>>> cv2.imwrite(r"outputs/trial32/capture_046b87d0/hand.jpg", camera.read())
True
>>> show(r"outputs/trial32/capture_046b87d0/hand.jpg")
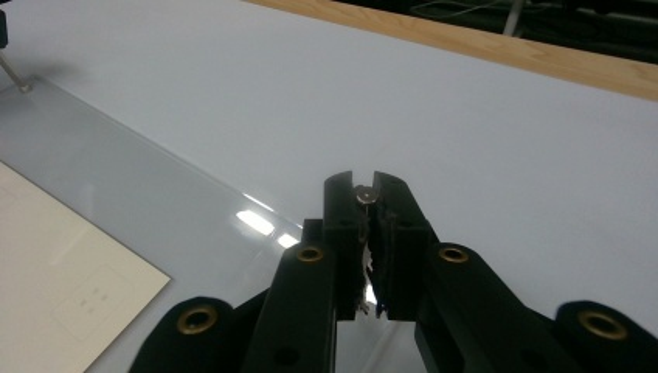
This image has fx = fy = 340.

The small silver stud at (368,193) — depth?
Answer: 9.9 cm.
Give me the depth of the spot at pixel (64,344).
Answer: 13.5 cm.
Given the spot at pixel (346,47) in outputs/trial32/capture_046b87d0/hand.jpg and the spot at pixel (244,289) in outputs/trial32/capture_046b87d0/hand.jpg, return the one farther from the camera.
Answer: The spot at pixel (346,47) in outputs/trial32/capture_046b87d0/hand.jpg.
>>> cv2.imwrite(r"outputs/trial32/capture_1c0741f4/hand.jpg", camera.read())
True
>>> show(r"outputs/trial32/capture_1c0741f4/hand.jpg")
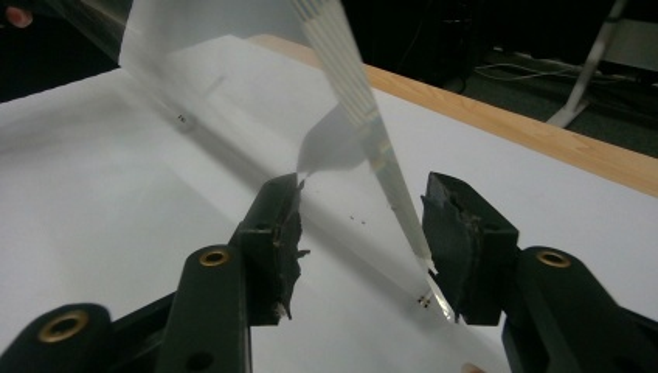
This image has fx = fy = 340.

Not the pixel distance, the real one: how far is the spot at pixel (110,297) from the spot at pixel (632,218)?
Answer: 36.5 cm.
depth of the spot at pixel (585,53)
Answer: 163.4 cm.
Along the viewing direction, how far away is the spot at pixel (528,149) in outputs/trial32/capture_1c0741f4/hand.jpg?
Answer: 30.7 cm.
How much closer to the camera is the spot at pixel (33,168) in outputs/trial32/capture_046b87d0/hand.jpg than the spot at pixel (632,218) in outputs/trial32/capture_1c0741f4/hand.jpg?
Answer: 3.7 cm.
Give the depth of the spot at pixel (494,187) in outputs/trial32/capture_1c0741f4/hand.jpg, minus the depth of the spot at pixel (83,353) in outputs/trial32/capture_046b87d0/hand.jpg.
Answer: 14.2 cm.
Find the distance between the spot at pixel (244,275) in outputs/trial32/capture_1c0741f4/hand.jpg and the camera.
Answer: 6.6 cm.
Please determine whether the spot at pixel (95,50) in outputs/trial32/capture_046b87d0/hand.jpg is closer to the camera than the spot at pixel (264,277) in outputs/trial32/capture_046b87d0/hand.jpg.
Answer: No.
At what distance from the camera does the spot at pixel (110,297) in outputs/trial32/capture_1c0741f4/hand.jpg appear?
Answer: 21.7 cm.
